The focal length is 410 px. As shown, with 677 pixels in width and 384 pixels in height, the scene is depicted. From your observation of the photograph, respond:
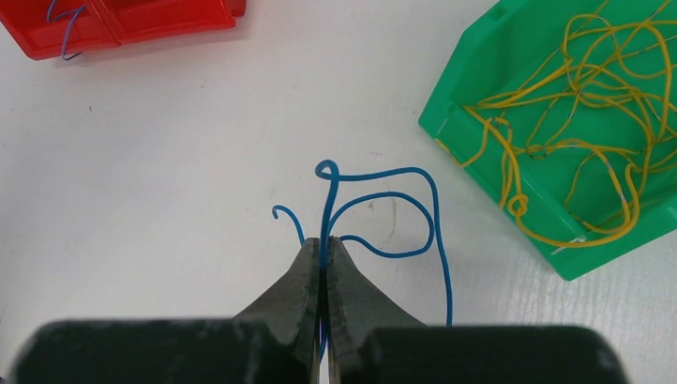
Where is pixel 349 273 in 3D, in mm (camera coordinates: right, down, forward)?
(3, 21, 104)

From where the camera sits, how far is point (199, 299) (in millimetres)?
313

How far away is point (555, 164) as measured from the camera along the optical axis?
0.791 feet

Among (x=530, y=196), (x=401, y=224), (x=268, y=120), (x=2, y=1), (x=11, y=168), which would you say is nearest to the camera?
(x=530, y=196)

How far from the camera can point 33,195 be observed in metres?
0.400

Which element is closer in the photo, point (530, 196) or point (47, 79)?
point (530, 196)

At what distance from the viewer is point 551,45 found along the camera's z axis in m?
0.245

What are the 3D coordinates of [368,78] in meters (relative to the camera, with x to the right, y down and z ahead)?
(0.021, -0.083, 0.297)

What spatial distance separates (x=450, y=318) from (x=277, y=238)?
132mm

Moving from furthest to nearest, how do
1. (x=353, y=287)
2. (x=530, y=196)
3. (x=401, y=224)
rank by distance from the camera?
(x=401, y=224) → (x=530, y=196) → (x=353, y=287)

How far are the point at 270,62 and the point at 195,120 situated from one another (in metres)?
0.082

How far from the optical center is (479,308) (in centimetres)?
24.5

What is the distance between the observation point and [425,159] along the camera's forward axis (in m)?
0.272

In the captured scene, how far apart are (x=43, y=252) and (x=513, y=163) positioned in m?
0.421

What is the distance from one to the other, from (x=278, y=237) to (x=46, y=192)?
26.8 centimetres

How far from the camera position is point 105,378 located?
3.0 cm

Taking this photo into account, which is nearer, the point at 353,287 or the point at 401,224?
the point at 353,287

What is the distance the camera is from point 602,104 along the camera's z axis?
9.35 inches

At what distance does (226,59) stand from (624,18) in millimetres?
284

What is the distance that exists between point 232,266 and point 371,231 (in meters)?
0.113

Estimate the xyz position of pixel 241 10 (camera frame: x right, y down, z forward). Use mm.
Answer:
(-82, -152, 338)

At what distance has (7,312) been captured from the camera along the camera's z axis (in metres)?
0.385
